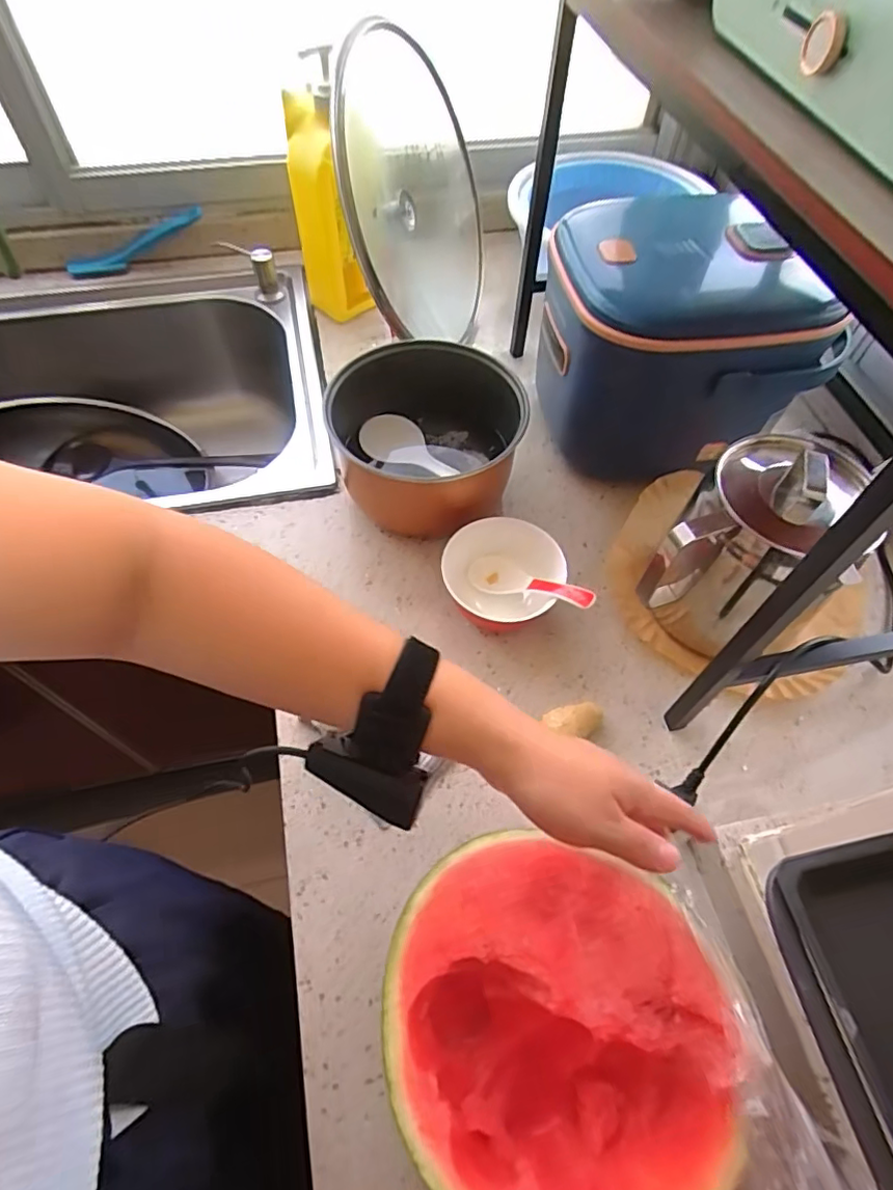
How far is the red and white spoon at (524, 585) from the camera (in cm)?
55.0
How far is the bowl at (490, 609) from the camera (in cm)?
56.0
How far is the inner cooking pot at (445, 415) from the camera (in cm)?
62.5
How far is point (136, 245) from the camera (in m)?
0.83
